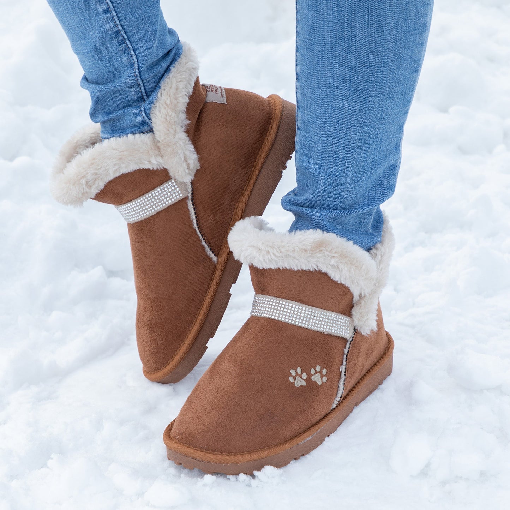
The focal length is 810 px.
Which one is closer to the lens, the rubber outsole at (225, 257) or the cream faux fur trim at (322, 259), in this image?
the cream faux fur trim
quick check: the surface at (77, 359) or the surface at (409, 48) closer to cam?
the surface at (409, 48)
which is nearer, the surface at (455, 291) or the surface at (198, 432)
the surface at (198, 432)
Say the depth of the rhinestone strap at (302, 315). I need it in inches.
23.2 inches
Measure how far the rubber outsole at (225, 257) and the tan suede boot at (182, 202) are from each other. I need it in inches.
2.3 inches
10 inches: is the tan suede boot at (182, 202) farther than that from the camera? (yes/no)
yes
